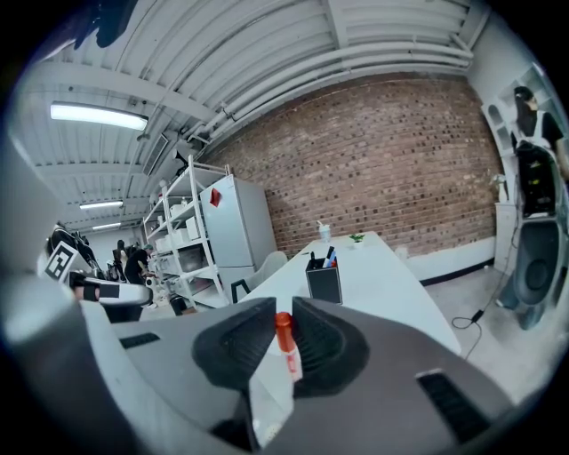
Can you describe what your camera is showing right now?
A fisheye view of a workspace shows gripper fingers around a small orange-red object, a table with a dark holder of pens, a brick wall, shelves, a fridge and a few people.

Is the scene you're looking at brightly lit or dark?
Brightly lit

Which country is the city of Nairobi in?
Nairobi is in Kenya.

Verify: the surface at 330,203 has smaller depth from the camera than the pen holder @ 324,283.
No.

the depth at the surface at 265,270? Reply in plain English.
About 1.04 m from the camera.

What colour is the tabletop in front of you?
White

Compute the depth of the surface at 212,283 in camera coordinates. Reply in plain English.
That's 2.26 m.

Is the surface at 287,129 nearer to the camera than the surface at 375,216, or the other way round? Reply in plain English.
the surface at 375,216

